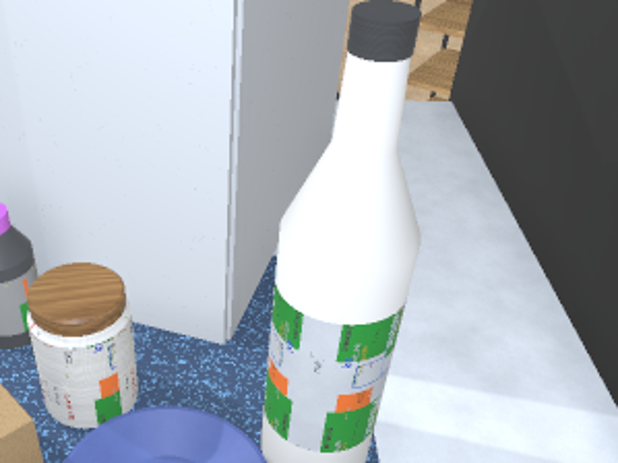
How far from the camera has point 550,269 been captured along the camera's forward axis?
692 millimetres

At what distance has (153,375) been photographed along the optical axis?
0.539m

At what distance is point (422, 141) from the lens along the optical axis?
2.995 ft

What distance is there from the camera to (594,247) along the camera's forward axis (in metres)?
0.621

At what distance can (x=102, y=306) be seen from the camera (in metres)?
0.441

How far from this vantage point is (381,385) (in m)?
0.436

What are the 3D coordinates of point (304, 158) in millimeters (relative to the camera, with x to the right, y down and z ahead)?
(-7, -73, 748)

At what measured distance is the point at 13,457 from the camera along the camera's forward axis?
418mm

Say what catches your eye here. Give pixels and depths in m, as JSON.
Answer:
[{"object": "jar", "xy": [83, 344], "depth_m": 0.437}]

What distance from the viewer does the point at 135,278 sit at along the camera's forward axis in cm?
56.1
